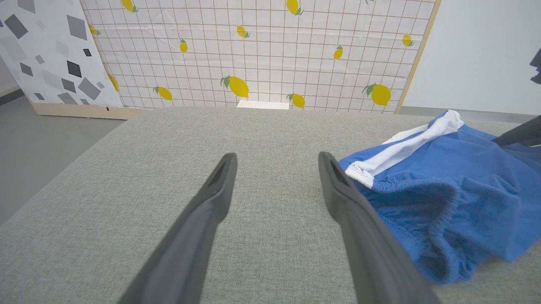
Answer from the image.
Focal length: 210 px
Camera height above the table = 0.17 m.
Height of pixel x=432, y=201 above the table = 0.04 m.
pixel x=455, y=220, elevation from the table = 0.04 m.
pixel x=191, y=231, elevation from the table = 0.11 m.
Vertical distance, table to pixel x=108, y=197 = 0.00 m.
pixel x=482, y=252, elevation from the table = 0.03 m.
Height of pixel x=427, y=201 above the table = 0.04 m.
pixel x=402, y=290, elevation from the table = 0.11 m.
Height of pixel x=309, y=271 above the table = 0.00 m.
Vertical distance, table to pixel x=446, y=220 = 0.05 m.
